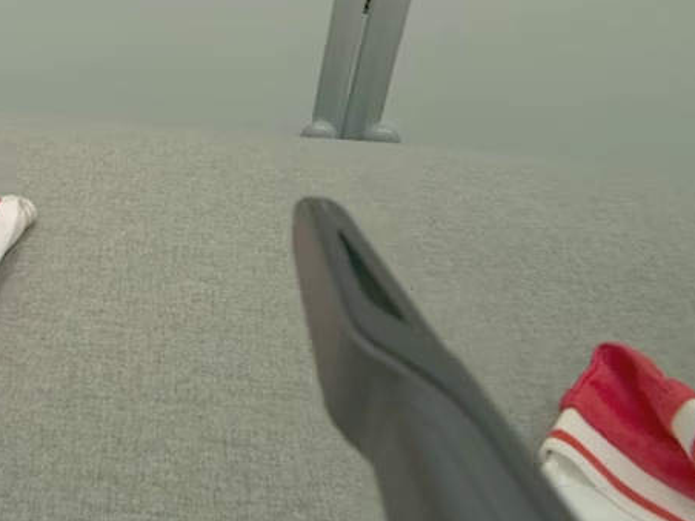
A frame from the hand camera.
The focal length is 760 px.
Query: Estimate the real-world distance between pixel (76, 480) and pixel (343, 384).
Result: 17.5 cm.
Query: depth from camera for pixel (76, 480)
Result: 23.2 cm.
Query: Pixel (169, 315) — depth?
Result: 30.1 cm.
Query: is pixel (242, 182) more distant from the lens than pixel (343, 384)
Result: Yes.
